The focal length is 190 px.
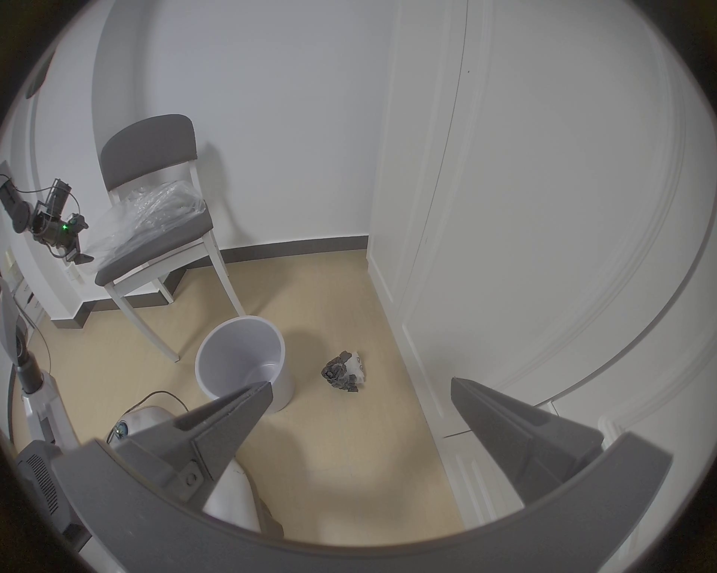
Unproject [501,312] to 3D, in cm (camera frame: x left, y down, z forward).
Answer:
(-21.4, 3.7, 24.7)

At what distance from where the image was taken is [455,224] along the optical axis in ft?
1.068

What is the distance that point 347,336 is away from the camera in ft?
2.385

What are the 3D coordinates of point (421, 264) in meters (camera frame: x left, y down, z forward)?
(-0.156, -0.056, 0.468)

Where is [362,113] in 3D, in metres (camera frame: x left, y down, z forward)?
(-0.017, -0.735, 0.648)

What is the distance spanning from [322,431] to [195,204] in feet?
2.479

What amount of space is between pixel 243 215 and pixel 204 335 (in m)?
0.591

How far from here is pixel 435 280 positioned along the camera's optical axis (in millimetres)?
413

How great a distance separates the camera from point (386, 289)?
72.6 centimetres

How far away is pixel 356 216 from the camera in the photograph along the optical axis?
1004mm

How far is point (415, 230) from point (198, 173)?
957 millimetres

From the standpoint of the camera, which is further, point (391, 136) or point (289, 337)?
point (289, 337)

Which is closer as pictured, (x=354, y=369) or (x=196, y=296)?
(x=354, y=369)

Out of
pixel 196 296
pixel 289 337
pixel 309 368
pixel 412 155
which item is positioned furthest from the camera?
pixel 196 296

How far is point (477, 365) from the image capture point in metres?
0.299

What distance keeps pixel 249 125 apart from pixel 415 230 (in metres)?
0.792

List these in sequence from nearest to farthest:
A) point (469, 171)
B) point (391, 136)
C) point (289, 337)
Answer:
point (469, 171), point (391, 136), point (289, 337)

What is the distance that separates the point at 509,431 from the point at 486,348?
292mm

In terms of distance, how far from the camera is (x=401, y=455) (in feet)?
1.436

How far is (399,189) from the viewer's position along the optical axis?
0.522 meters

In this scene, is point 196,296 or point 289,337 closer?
point 289,337

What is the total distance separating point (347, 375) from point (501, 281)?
45.7cm

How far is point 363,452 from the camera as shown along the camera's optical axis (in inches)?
17.42
